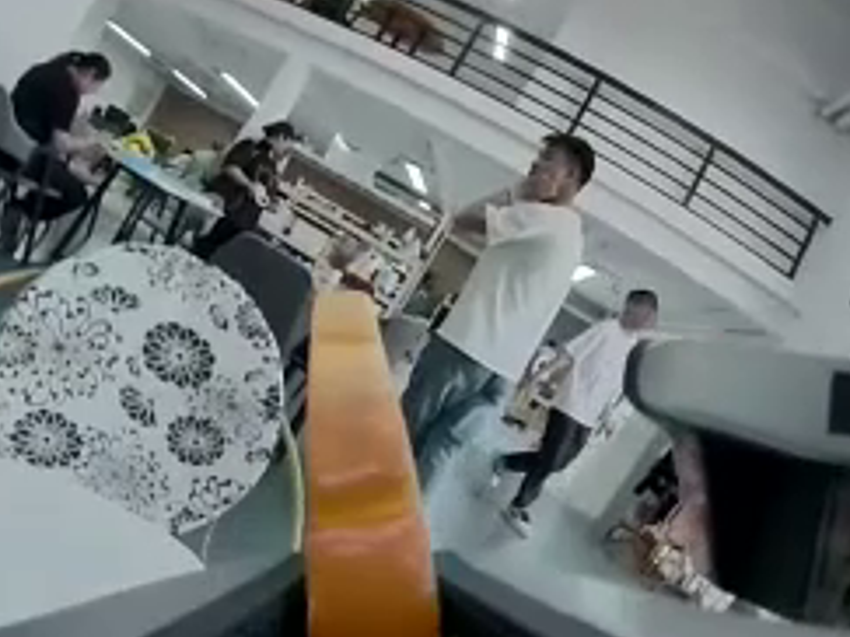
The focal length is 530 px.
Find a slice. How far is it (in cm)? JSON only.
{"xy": [369, 561], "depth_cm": 9.1}
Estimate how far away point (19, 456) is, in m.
0.618
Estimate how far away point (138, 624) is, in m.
0.075
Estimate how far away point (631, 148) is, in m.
4.555
